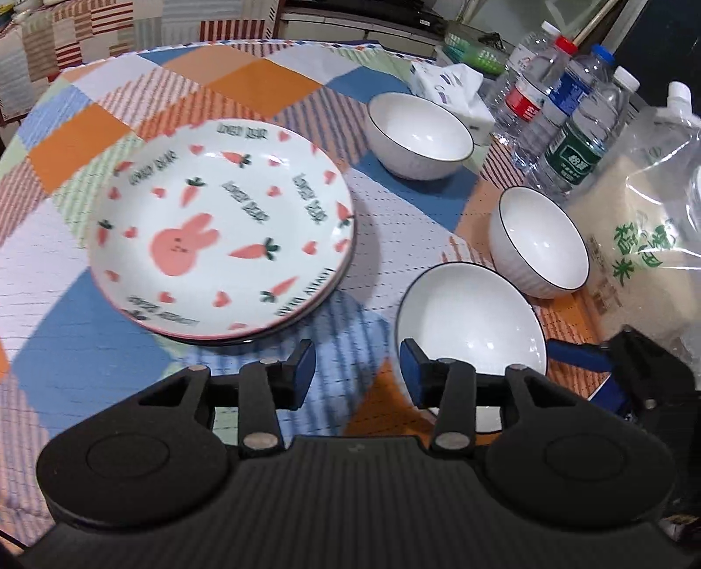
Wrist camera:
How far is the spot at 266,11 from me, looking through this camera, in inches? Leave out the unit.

35.4

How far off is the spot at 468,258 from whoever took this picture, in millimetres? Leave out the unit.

313

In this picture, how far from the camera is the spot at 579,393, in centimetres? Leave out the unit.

26.2

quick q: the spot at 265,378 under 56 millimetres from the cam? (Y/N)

N.

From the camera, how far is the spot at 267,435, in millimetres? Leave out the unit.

63

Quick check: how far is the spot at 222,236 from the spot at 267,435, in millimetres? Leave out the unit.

196

